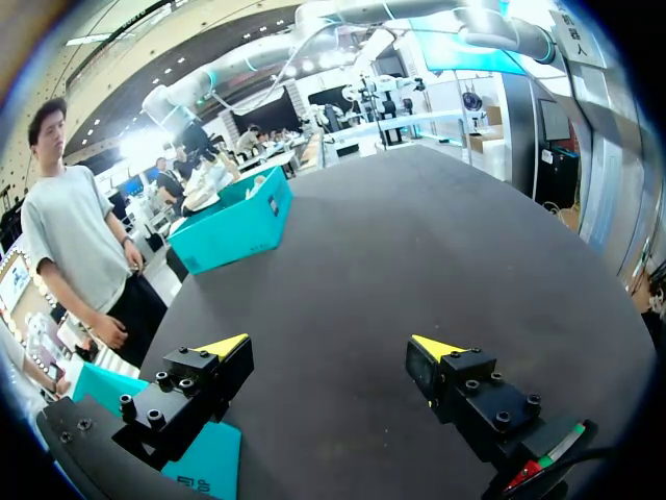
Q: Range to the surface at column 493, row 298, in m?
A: about 0.23 meters
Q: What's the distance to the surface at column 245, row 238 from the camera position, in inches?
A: about 20 inches
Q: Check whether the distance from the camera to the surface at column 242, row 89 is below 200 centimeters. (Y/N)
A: N
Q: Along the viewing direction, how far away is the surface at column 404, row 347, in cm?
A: about 24 centimeters
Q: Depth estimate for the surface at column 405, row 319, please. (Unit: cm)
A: about 27 centimeters
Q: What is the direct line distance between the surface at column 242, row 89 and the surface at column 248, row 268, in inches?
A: about 275 inches
